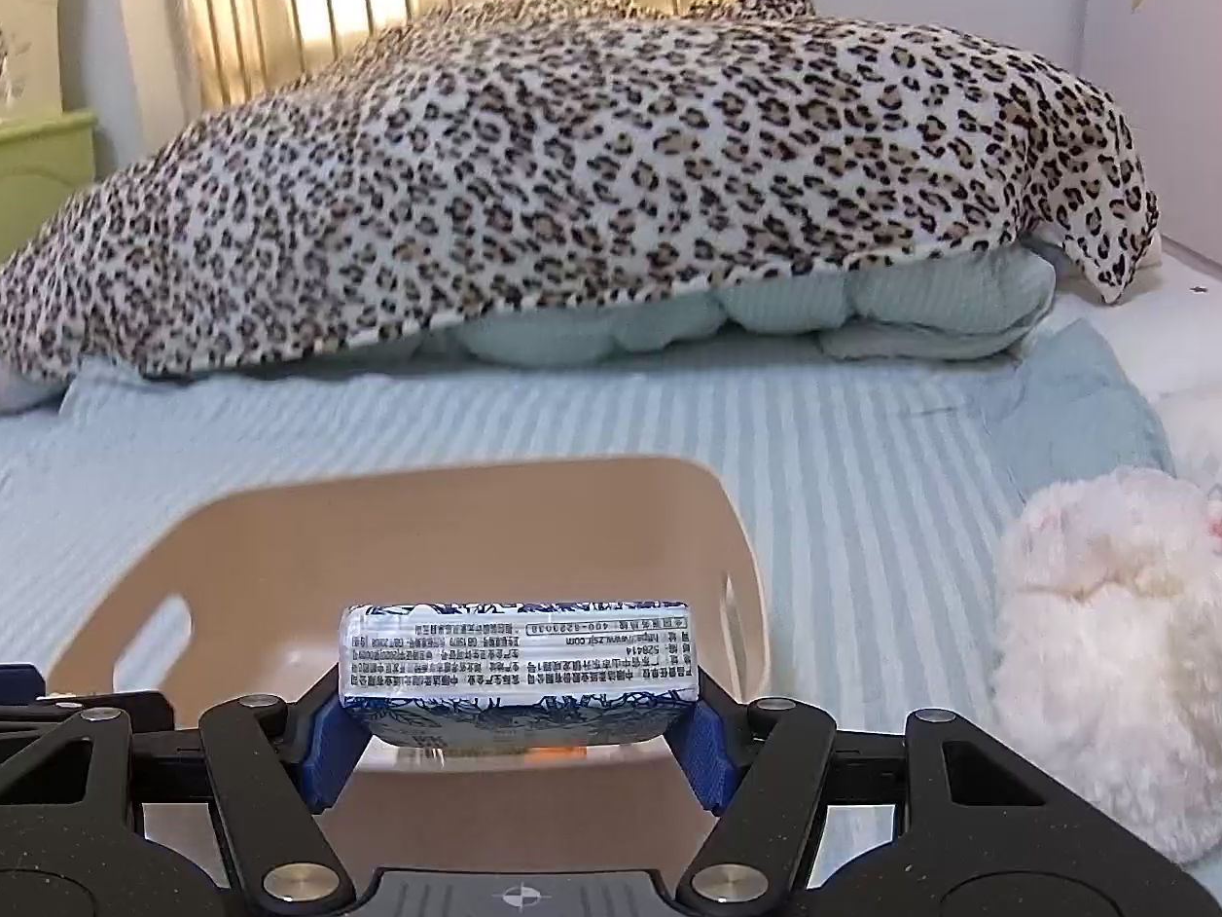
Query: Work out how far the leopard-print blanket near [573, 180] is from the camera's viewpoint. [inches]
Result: 25.6 inches.
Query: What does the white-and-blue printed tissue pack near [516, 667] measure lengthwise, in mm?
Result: 55 millimeters.
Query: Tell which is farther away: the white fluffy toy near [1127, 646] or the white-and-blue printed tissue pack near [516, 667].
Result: The white fluffy toy.
